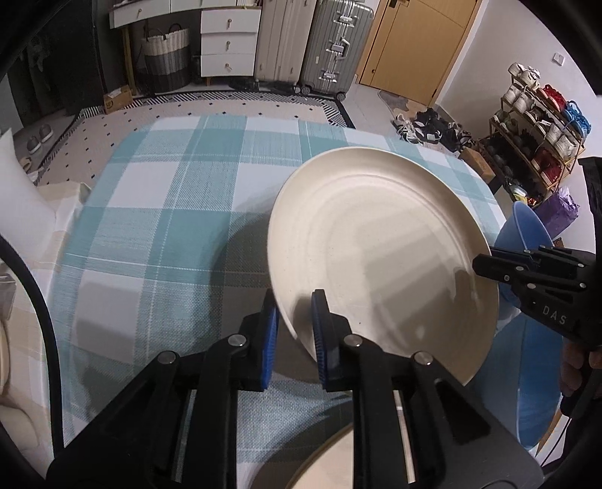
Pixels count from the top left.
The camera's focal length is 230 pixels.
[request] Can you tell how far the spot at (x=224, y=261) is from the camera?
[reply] 22.0 centimetres
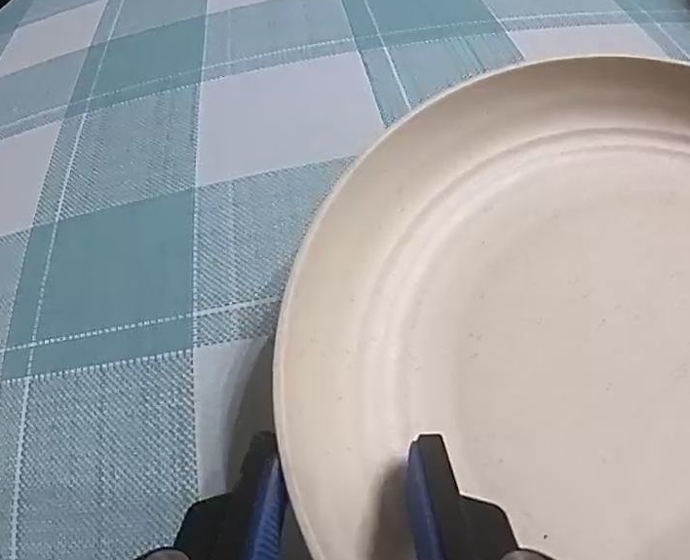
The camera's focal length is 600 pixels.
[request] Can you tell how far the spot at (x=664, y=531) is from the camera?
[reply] 14.1 centimetres
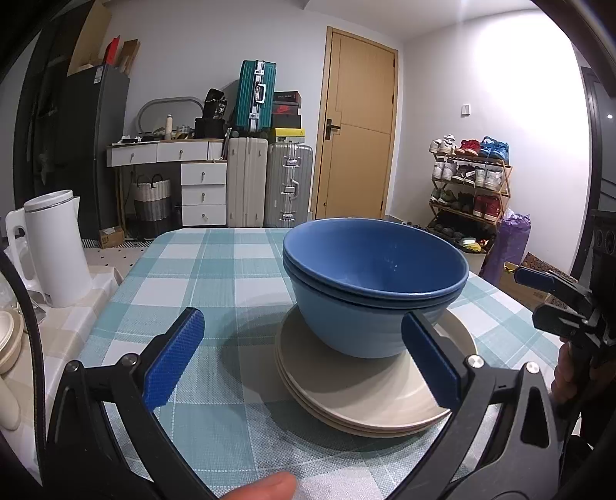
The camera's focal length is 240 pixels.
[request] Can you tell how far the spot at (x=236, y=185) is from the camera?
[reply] 204.5 centimetres
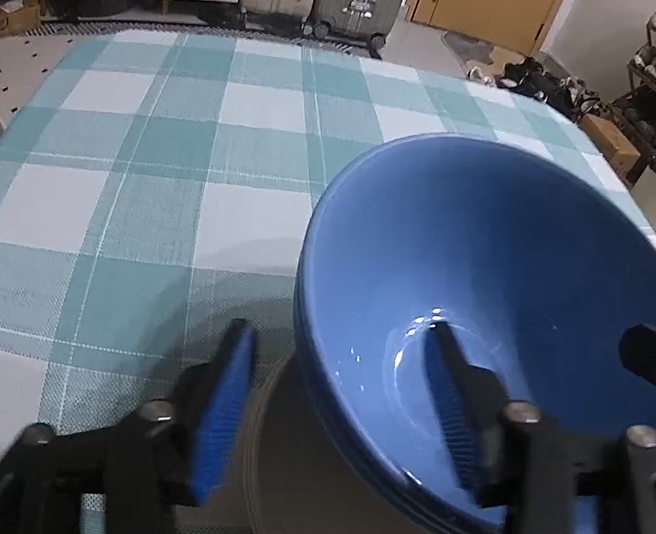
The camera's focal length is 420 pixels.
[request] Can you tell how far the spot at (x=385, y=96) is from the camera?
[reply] 52.8 centimetres
